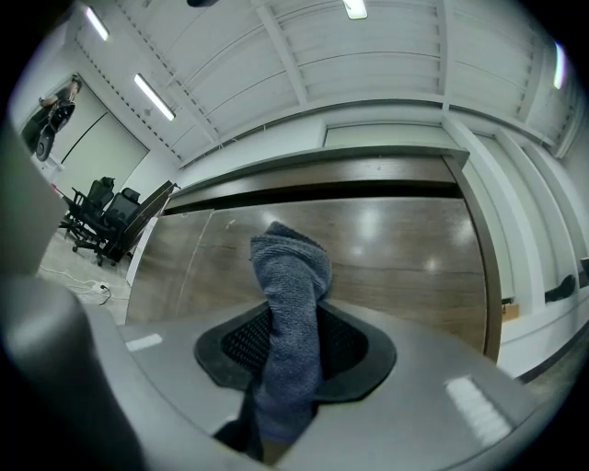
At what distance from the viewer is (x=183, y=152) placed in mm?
2536

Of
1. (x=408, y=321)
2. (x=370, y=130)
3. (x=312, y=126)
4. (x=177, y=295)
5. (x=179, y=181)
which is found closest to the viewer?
(x=408, y=321)

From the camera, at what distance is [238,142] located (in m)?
2.00

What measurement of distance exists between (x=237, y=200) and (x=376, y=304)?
242mm

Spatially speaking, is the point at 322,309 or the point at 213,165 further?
the point at 213,165

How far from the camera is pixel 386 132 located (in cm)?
115.0

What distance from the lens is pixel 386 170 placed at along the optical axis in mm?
137

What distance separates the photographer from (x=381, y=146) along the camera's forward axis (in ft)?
0.48

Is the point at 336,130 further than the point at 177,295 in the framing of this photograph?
Yes

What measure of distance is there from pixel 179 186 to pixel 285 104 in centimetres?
251.8

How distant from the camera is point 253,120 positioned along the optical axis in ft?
5.97

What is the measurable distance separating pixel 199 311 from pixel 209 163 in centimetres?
279.5

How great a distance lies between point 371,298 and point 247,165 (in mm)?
274

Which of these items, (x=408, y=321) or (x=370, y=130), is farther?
(x=370, y=130)

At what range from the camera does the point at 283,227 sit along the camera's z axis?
103mm

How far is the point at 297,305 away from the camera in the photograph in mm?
83

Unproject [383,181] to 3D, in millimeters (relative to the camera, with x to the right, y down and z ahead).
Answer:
(94, -57, 135)

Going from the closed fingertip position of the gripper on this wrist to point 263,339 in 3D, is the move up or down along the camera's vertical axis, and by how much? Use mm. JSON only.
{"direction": "down", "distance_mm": 18}

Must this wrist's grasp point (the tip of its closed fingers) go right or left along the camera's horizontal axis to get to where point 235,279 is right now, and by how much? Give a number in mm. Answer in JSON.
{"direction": "left", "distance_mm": 66}

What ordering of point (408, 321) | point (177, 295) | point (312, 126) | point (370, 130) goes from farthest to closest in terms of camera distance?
point (312, 126), point (370, 130), point (177, 295), point (408, 321)

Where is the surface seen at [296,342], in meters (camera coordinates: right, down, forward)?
(-0.001, 0.072, 0.076)

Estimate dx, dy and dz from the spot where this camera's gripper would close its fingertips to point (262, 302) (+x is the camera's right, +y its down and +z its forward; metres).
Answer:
(-0.019, -0.004, -0.016)

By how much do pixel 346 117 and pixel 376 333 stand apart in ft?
6.72

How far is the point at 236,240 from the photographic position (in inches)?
6.77

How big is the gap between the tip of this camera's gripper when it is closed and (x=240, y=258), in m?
0.08

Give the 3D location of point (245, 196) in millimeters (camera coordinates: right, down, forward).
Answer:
(-89, -61, 217)

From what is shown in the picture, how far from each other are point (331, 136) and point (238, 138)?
168.1cm
